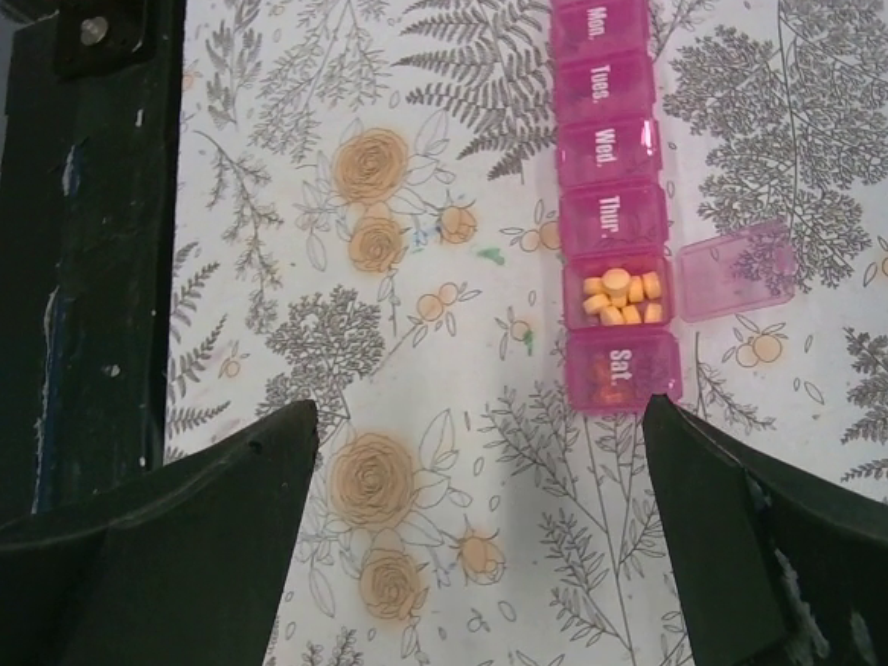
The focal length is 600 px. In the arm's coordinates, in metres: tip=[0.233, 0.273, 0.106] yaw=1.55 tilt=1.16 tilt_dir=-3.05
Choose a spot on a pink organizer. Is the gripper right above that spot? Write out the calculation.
Pink organizer: at (613, 86)
Going straight down, the gripper lands at: (543, 447)
Error right in the picture ≈ 0.036 m
Error up in the picture ≈ 0.136 m
Picture right, in the arm's axes = (cos(yaw), sin(yaw)) = (cos(1.55), sin(1.55)) = (0.021, 1.000)
Picture up, in the arm's axes = (-sin(yaw), cos(yaw)) = (-1.000, 0.021)
Move = error right × picture right + error up × picture up = 0.036 × (0.021, 1.000) + 0.136 × (-1.000, 0.021) = (-0.135, 0.039) m
New position = tip + move = (0.233, 0.273) + (-0.135, 0.039) = (0.098, 0.312) m
Distance to move = √((-0.135)² + 0.039²) = 0.141 m
Lined up (within 0.02 m)? 0.141 ≥ 0.02, so no
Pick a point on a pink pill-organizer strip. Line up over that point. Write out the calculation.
Pink pill-organizer strip: at (610, 156)
Going straight down, the gripper lands at: (543, 447)
Error right in the picture ≈ 0.034 m
Error up in the picture ≈ 0.106 m
Picture right, in the arm's axes = (cos(yaw), sin(yaw)) = (cos(1.55), sin(1.55)) = (0.021, 1.000)
Picture up, in the arm's axes = (-sin(yaw), cos(yaw)) = (-1.000, 0.021)
Move = error right × picture right + error up × picture up = 0.034 × (0.021, 1.000) + 0.106 × (-1.000, 0.021) = (-0.105, 0.036) m
New position = tip + move = (0.233, 0.273) + (-0.105, 0.036) = (0.128, 0.309) m
Distance to move = √((-0.105)² + 0.036²) = 0.111 m
Lined up before moving (within 0.02 m)? 0.111 ≥ 0.02, so no
